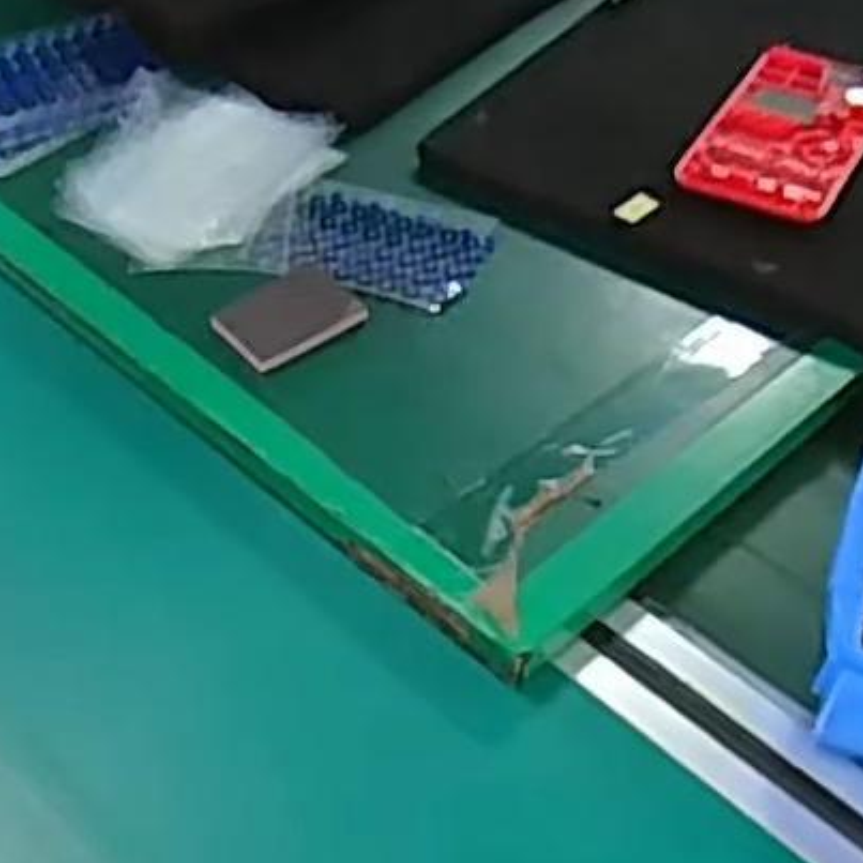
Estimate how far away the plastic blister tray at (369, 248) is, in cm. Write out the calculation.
Edges: (269, 218), (479, 271)
Physical size: about 8.8 cm
Apparent size = sqrt((479 - 269)^2 + (271 - 218)^2) = 217 px
Focal length: about 1360 px
Depth = focal length * physical size / apparent size = 1360 * 8.8 / 217 = 55.2 cm
